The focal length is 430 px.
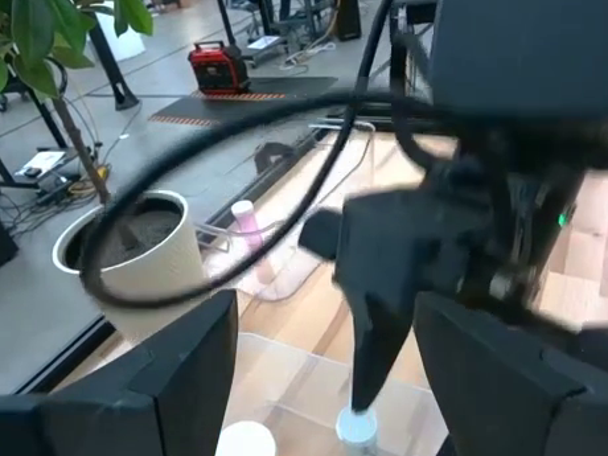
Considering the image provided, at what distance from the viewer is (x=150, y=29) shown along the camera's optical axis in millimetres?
302

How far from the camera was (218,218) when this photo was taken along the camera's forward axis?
0.61 m

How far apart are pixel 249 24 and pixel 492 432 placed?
17.500ft

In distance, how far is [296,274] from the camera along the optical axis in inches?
19.94

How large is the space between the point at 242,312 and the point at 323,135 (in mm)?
434

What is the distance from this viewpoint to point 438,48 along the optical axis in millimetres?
130

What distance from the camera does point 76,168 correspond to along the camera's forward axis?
3.08 metres

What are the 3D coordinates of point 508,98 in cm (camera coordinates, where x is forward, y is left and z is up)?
(12.2, -5.7, 3.6)

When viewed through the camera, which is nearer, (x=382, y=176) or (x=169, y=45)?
(x=382, y=176)

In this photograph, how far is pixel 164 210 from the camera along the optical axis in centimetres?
44.4

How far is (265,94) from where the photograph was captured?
370.5cm

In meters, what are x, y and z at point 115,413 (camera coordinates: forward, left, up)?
(0.046, 0.021, -0.021)

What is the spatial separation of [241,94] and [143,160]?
118.6 centimetres

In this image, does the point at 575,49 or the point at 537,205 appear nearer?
the point at 575,49

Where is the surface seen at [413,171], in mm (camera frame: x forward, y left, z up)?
(641, -161, 84)

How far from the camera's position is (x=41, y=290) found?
2092mm

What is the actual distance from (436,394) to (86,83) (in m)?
5.51

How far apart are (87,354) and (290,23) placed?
4735mm

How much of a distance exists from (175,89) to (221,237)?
160.62 inches

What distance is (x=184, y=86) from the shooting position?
13.984 ft

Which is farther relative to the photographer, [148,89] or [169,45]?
[169,45]

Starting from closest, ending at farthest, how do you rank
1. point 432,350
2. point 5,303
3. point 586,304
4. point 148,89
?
point 432,350, point 586,304, point 5,303, point 148,89

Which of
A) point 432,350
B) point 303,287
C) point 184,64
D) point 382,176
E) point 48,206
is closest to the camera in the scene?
point 432,350
